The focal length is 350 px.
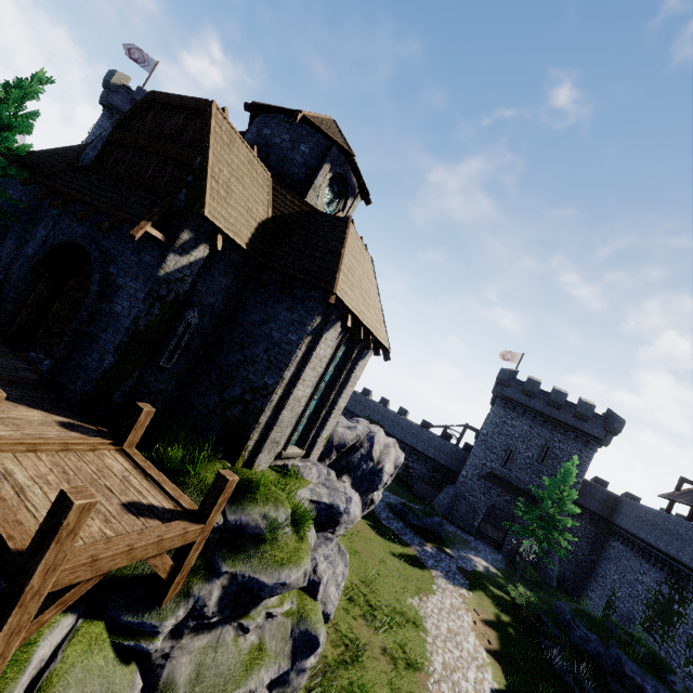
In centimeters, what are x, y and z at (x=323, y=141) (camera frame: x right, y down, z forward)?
(-91, -804, 1358)

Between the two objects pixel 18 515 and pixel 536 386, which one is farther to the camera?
pixel 536 386

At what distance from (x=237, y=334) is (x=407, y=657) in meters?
13.1

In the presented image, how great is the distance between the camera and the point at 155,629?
21.9ft

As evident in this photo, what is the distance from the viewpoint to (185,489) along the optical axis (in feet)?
27.0

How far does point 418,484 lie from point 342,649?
99.5 ft

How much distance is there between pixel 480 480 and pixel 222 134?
37563 millimetres

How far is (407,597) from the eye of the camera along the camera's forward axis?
1661 cm

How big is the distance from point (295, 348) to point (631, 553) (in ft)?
116

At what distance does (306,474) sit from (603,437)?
3349 centimetres

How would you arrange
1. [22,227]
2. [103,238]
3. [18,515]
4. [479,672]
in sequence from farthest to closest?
[22,227] → [479,672] → [103,238] → [18,515]

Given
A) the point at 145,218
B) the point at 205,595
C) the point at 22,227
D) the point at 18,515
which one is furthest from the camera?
the point at 22,227

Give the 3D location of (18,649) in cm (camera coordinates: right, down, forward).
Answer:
(-486, 449, 514)

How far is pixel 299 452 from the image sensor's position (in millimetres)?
13219

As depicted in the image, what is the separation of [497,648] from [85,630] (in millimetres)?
18722

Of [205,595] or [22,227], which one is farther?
[22,227]

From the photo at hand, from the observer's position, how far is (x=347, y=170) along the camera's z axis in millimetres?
15031

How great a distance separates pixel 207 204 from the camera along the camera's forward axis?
8883 millimetres

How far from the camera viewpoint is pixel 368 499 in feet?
55.2

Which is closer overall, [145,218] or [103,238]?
[145,218]

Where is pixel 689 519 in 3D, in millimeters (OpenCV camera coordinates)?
(24356, 12274, 24625)

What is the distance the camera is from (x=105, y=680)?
19.6 feet

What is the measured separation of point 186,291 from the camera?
9.89 m
